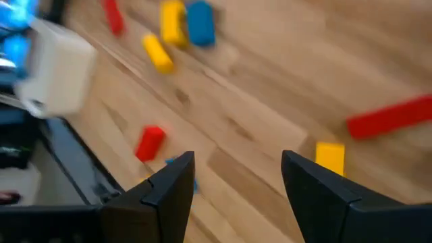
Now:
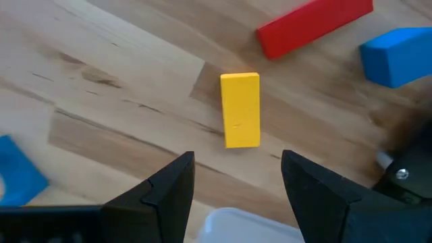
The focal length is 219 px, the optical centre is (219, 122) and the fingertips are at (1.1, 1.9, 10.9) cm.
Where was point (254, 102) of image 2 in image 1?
[339, 164]
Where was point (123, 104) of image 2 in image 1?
[252, 151]
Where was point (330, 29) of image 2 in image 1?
[403, 125]
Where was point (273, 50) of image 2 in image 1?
[356, 133]
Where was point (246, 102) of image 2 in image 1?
[332, 163]
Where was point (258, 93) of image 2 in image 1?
[343, 157]
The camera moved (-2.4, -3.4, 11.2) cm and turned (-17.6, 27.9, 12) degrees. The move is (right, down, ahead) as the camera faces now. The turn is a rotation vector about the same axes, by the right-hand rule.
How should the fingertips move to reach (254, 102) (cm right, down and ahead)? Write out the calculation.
Same point in image 1: (339, 164)
Lens distortion: small
Without the rotation = (339, 164) rotated by (17.6, -27.9, -12) degrees = (221, 82)
Shift in x = 221 − 254 = -33 px
Pixels from centre = 221 − 219 = 2 px
Depth = (focal length × move right − pixels from centre × move ahead) / shift = (219 × (-2.4) − 2 × 11.2) / (-33) = (-525.6 − 22.4) / (-33) = -548 / (-33) = 16.6 cm
Right of the camera = (x − centre x) × depth / focal length = (254 − 219) × 16.6 / 219 = 2.7 cm
Down from the camera = (y − centre y) × depth / focal length = (102 − 122) × 16.6 / 219 = -1.5 cm
Offset = (right, down, depth) − fingertips = (2.7, -1.5, 16.6) − (1.1, 1.9, 10.9) = (1.6, -3.4, 5.7) cm
Between the fingers? no
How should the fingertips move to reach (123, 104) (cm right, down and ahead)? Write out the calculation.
Same point in image 1: (252, 151)
Lens distortion: small
Without the rotation = (252, 151) rotated by (17.6, -27.9, -12) degrees = (140, 86)
Shift in y = 86 − 104 = -18 px
Pixels from centre = 86 − 122 = -36 px
Depth = (focal length × move down − pixels from centre × move ahead) / shift = (219 × (-3.4) − (-36) × 11.2) / (-18) = (-744.6 − (-403.2)) / (-18) = -341.4 / (-18) = 19.0 cm
Right of the camera = (x − centre x) × depth / focal length = (123 − 219) × 19.0 / 219 = -8.3 cm
Down from the camera = (y − centre y) × depth / focal length = (104 − 122) × 19.0 / 219 = -1.6 cm
Offset = (right, down, depth) − fingertips = (-8.3, -1.6, 19.0) − (1.1, 1.9, 10.9) = (-9.4, -3.5, 8.1) cm
Between the fingers? no
